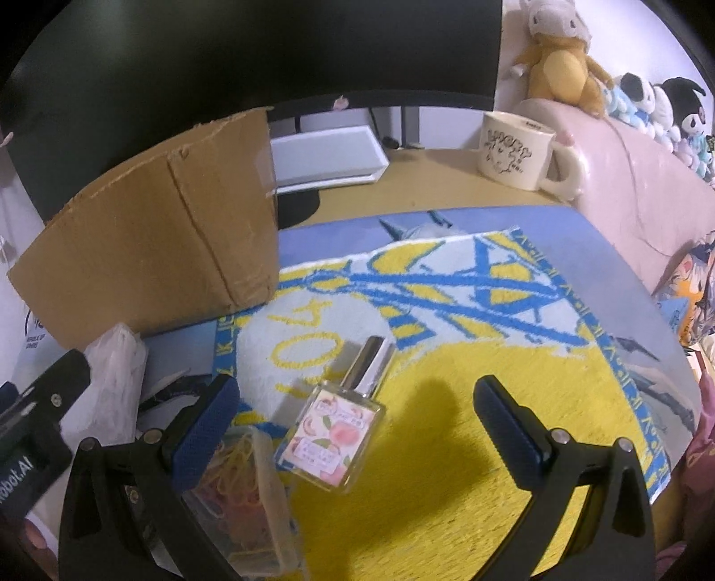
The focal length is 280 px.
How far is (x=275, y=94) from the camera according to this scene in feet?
0.62

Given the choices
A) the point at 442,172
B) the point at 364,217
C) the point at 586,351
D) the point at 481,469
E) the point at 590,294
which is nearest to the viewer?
the point at 481,469

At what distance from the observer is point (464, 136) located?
1.423 ft

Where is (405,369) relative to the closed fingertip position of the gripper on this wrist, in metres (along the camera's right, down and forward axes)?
(0.024, 0.000, 0.007)

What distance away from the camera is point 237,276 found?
139 millimetres

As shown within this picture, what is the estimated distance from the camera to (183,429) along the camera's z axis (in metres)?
0.07

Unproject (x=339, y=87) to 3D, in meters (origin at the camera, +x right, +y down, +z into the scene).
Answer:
(-0.015, -0.189, 0.196)

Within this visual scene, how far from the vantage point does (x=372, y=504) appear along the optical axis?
0.307 feet

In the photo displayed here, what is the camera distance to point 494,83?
196 millimetres

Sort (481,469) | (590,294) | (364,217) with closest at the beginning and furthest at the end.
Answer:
(481,469) < (590,294) < (364,217)

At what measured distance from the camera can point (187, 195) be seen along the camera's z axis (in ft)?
0.32

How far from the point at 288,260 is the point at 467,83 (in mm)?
248

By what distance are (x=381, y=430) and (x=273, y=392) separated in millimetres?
58

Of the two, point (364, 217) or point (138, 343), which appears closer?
point (138, 343)

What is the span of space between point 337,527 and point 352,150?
296 millimetres

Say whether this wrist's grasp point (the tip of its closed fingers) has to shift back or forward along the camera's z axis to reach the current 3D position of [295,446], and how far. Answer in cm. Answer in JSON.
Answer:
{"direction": "back", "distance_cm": 3.4}

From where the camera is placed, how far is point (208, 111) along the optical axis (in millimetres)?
184

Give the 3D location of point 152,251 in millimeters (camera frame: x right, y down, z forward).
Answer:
(-103, -23, 110)

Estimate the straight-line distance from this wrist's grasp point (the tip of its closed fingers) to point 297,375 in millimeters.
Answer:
34

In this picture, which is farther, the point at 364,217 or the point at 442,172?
the point at 442,172

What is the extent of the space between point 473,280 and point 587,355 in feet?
0.31

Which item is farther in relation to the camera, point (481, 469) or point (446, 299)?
point (446, 299)

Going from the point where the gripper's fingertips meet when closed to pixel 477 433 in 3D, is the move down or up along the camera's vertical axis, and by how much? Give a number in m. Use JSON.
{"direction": "down", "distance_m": 0.027}

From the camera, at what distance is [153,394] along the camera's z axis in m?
0.13

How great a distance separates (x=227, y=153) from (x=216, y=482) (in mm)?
147

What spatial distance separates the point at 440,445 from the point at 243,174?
0.17 metres

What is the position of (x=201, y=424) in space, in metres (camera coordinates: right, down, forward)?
(-0.050, 0.041, 0.073)
